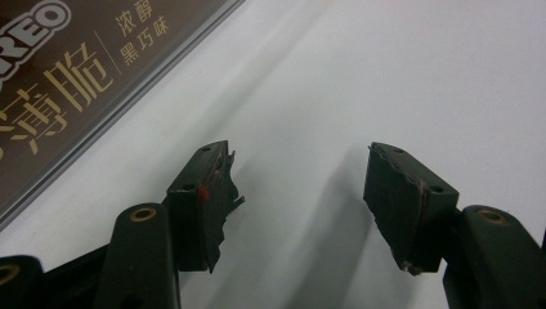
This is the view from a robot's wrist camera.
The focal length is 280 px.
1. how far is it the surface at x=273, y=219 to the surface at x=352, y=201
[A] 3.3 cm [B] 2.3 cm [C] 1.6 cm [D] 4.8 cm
A
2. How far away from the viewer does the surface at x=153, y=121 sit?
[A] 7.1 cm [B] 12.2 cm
B
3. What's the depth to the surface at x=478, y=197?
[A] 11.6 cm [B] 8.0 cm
A
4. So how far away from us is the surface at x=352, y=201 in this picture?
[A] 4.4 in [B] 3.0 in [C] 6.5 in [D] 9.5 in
A
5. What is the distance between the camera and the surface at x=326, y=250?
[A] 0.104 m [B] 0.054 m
A
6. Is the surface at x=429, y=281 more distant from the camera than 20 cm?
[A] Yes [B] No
B
